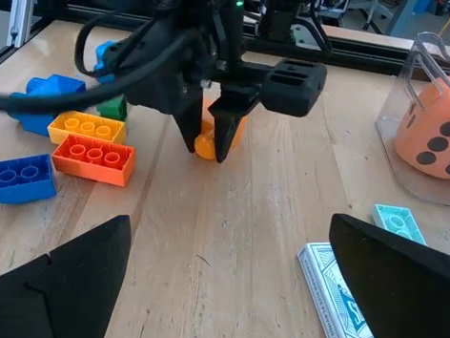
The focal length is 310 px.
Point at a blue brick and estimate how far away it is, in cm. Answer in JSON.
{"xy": [19, 178], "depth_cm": 23.9}
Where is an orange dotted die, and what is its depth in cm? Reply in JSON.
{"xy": [449, 137], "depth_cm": 29.2}
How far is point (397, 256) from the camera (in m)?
0.073
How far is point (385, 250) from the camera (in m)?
0.077
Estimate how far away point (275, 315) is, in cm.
21.1
